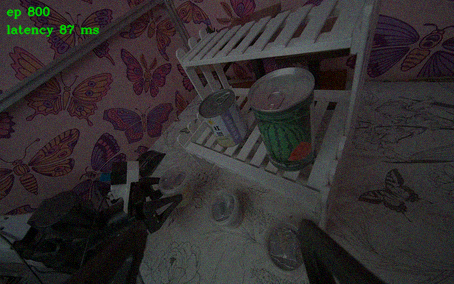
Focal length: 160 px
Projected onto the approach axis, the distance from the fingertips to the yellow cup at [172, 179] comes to 232 mm.
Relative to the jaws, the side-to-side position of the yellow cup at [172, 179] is 122 mm to the left.
